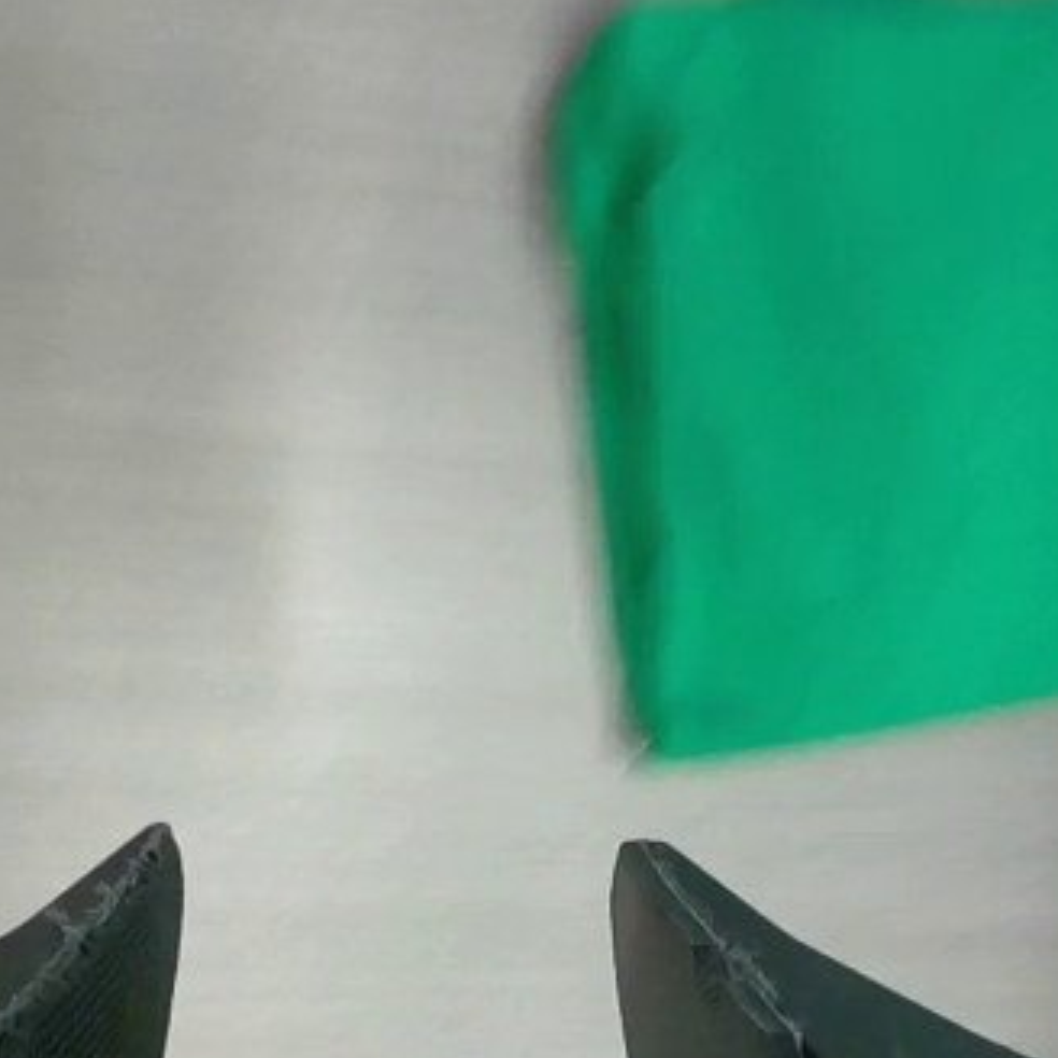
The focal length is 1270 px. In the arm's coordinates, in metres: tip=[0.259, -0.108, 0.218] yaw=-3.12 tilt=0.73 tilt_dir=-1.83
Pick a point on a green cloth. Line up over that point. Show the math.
Green cloth: at (937, 246)
Where the gripper would land: (236, 638)
Error right in the picture: about 0.197 m
Error up in the picture: about 0.107 m
Picture right, in the arm's axes = (cos(yaw), sin(yaw)) = (cos(-3.12), sin(-3.12)) = (-1.000, -0.022)
Picture up, in the arm's axes = (-sin(yaw), cos(yaw)) = (0.022, -1.000)
Move = error right * picture right + error up * picture up = 0.197 * (-1.000, -0.022) + 0.107 * (0.022, -1.000) = (-0.195, -0.111) m
Goal = tip + move = (0.259, -0.108) + (-0.195, -0.111) = (0.064, -0.219) m
Distance to move = sqrt((-0.195)^2 + (-0.111)^2) = 0.224 m
Lined up before the move (within 0.02 m)? 0.224 >= 0.02, so no
